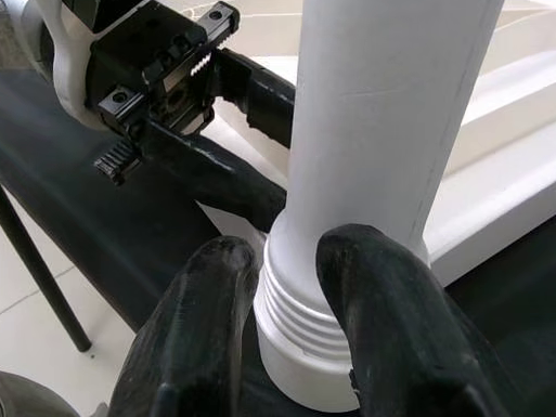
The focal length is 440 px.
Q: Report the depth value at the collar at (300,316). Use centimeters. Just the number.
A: 13.2
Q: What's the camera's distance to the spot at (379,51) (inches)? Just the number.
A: 3.2
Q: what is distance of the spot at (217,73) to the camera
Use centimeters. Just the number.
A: 19.8
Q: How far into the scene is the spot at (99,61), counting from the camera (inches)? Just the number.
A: 6.5
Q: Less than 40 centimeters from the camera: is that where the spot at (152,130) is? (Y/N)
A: Y.
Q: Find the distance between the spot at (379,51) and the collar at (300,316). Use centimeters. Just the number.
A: 8.0
